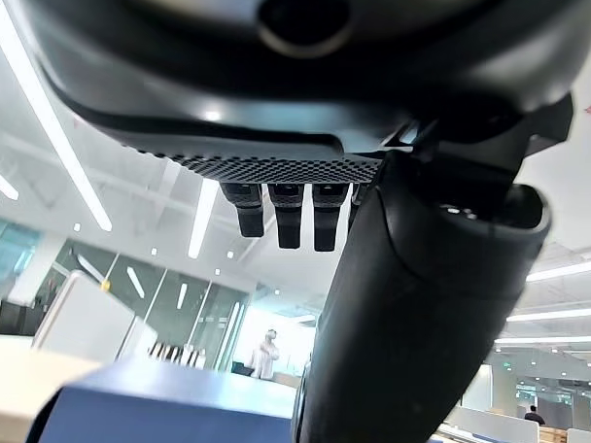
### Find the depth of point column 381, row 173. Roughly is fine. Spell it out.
three inches

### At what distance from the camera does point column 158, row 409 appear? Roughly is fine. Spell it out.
seven inches

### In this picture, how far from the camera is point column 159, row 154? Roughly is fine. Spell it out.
three inches

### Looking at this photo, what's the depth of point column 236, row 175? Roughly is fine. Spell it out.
four inches

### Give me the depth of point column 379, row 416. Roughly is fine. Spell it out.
three inches

